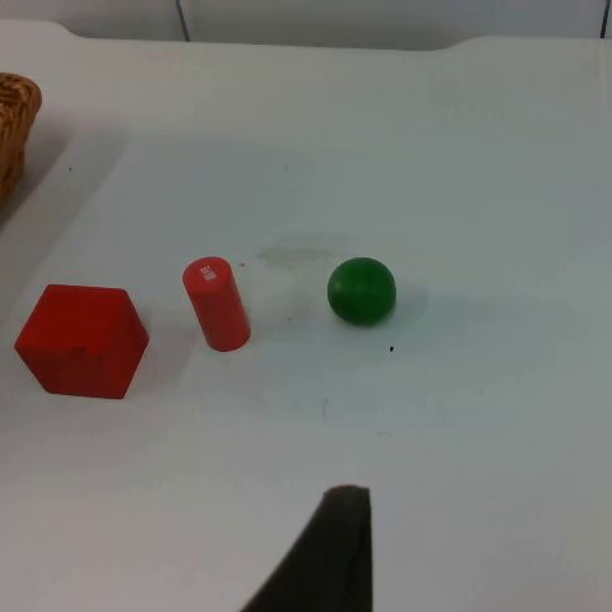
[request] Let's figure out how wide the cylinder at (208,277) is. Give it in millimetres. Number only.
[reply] 28
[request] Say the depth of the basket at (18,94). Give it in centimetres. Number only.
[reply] 55.4
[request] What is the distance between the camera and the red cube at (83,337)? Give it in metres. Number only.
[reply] 0.440
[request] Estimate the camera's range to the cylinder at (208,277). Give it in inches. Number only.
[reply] 17.8
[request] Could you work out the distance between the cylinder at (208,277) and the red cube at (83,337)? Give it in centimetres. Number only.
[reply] 7.6
